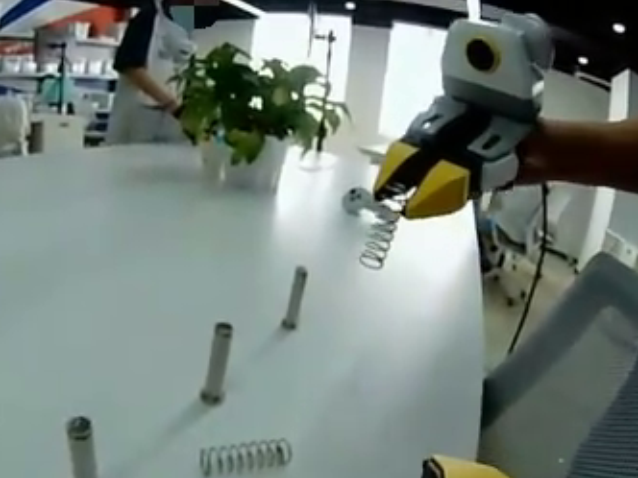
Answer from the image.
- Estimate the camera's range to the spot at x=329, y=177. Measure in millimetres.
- 1308 mm
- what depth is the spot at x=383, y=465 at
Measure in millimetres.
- 232 mm
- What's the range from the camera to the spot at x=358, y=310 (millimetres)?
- 440 mm
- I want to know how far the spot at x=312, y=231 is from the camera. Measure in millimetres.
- 683 mm
